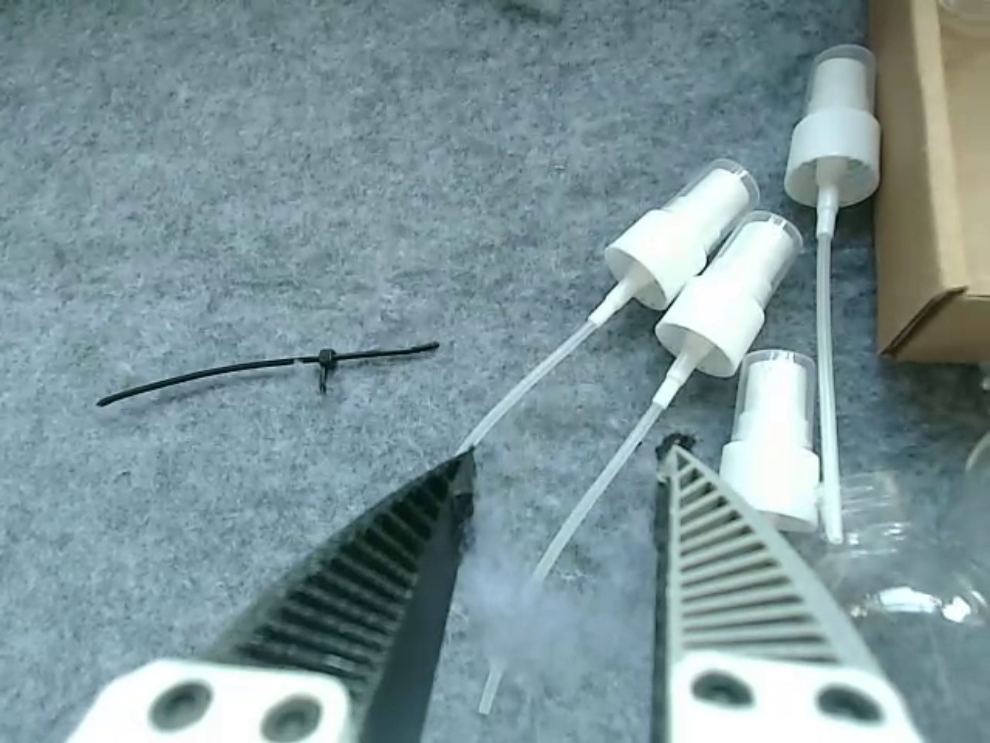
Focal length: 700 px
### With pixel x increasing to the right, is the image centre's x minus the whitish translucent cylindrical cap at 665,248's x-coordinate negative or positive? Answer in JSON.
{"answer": "negative"}

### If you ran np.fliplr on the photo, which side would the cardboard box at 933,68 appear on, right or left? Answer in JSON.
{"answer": "left"}

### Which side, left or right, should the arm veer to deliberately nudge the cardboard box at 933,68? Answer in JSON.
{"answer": "right"}

